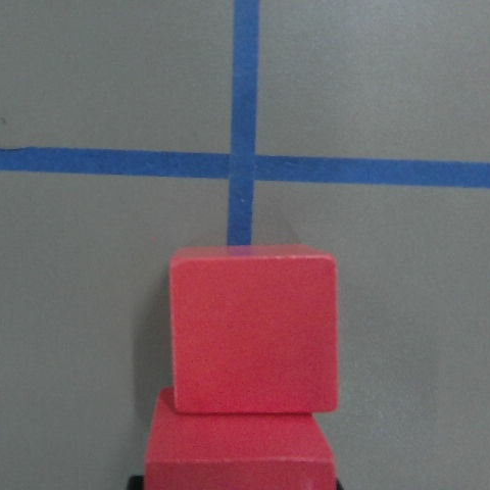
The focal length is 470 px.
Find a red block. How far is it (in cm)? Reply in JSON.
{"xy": [240, 454], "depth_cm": 13.0}
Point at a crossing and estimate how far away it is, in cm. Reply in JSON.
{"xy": [244, 163], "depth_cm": 18.9}
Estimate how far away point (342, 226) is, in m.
0.190
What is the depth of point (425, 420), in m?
0.196
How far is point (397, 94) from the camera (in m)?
0.185
